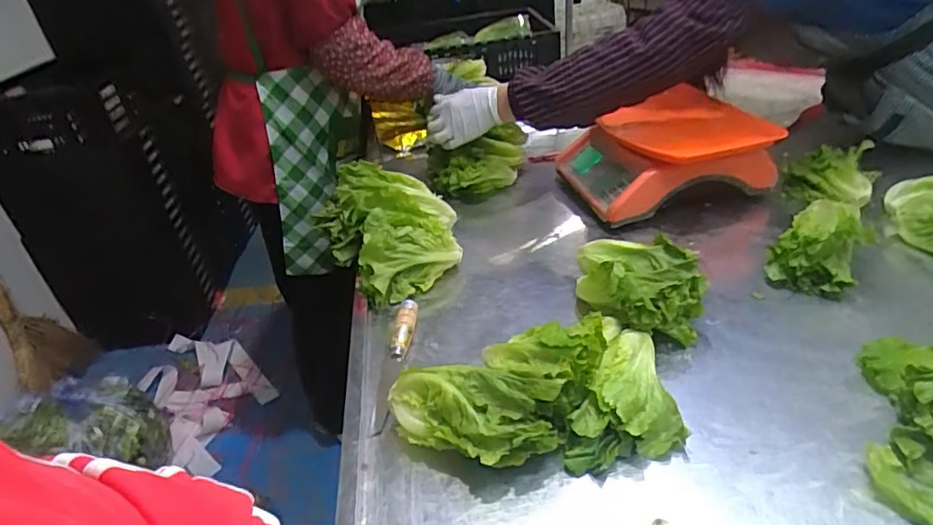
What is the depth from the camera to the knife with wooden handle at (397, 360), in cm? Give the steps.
Edges: (411, 299), (372, 437)
Real size across the line of sight: about 17.0 cm
Size in pixels = sqrt((411 - 372)^2 + (437 - 299)^2) = 143 px
Focal length: about 560 px
Depth = focal length * real size / size in pixels = 560 * 17.0 / 143 = 66.6 cm
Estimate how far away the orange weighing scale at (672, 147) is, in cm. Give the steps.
Edges: (564, 180), (784, 128)
Real size across the line of sight: about 39.0 cm
Size in pixels = sqrt((784 - 564)^2 + (180 - 128)^2) = 226 px
Depth = focal length * real size / size in pixels = 560 * 39.0 / 226 = 96.6 cm
